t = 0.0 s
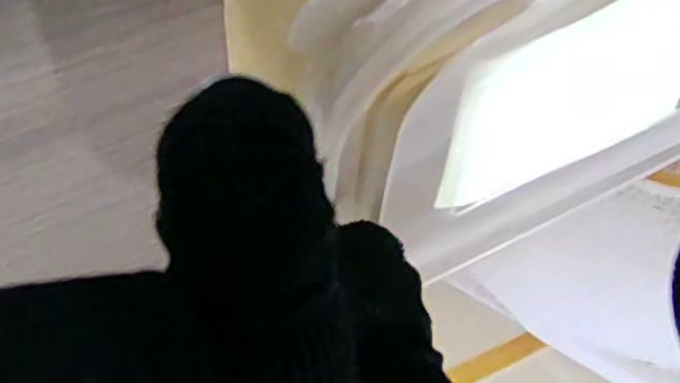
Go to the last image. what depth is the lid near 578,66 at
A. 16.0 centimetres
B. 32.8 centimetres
A
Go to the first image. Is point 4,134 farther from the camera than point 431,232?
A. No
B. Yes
A
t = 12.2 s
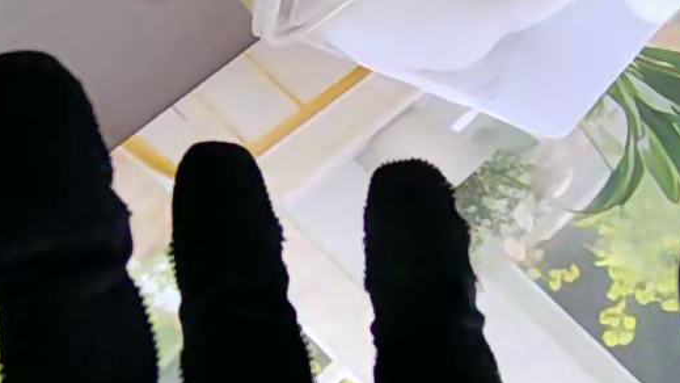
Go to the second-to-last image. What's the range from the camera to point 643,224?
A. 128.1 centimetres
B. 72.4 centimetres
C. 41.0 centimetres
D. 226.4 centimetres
C
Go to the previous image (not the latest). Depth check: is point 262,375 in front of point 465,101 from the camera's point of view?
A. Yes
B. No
A
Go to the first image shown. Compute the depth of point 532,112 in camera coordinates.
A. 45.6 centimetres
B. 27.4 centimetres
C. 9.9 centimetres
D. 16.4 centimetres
D
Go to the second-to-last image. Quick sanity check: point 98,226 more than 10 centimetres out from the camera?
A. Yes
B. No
A
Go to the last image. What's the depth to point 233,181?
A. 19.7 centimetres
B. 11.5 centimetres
B
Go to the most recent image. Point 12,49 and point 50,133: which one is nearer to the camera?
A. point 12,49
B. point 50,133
B
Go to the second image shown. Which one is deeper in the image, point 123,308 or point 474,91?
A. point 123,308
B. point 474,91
B
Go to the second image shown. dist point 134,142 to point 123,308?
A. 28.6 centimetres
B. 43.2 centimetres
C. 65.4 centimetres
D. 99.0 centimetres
B
